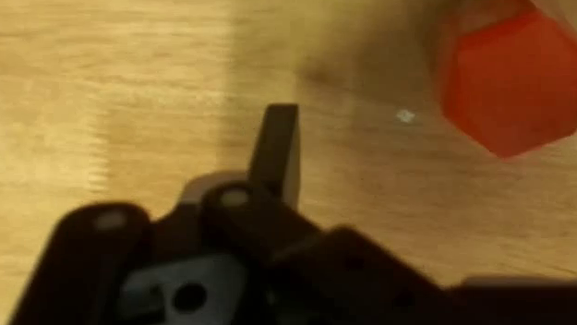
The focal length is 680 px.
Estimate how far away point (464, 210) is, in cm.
20.8
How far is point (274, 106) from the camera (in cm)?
15.1
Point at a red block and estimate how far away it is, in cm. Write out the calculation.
Pixel: (517, 61)
Edges: (468, 134), (551, 18)
Size in the image = √((551 − 468)² + (134 − 18)²) = 143 px
True size ≈ 3.4 cm
Depth = focal length × true size / size in the image = 680 × 3.4 / 143 = 16.2 cm
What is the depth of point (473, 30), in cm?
15.9
